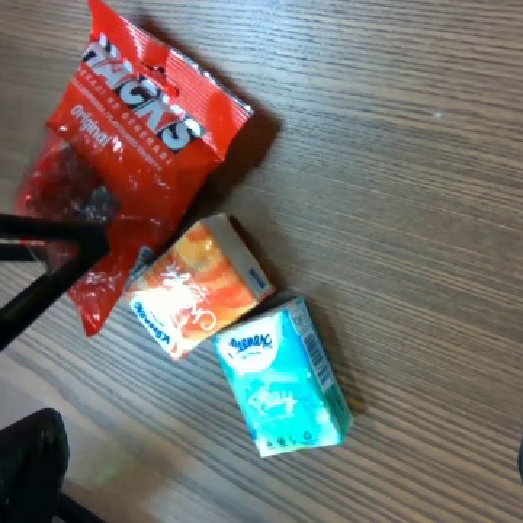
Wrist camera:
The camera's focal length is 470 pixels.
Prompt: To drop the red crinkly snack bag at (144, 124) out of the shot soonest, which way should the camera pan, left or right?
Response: right

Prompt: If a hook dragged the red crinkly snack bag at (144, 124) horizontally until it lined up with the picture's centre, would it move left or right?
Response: right

